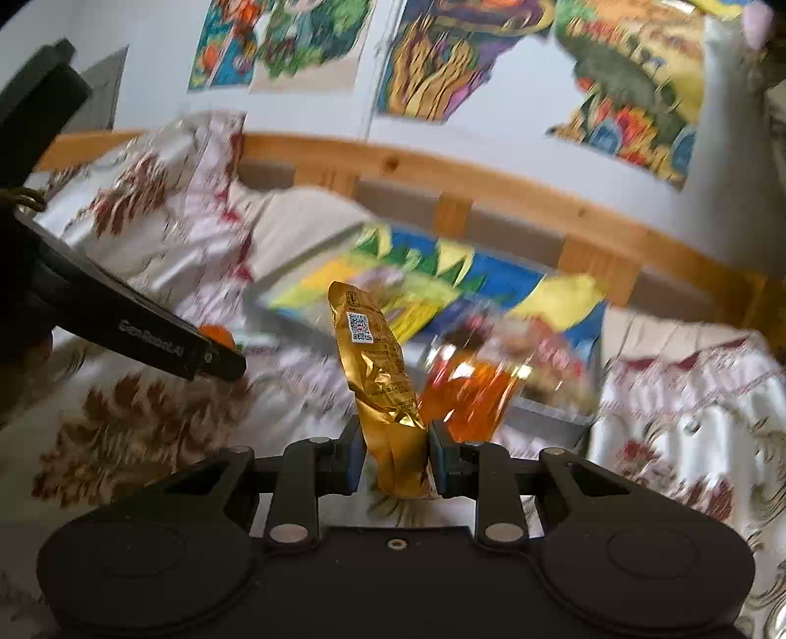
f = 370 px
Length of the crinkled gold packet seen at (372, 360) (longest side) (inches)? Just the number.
3.5
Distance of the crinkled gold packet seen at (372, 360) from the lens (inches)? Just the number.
5.5
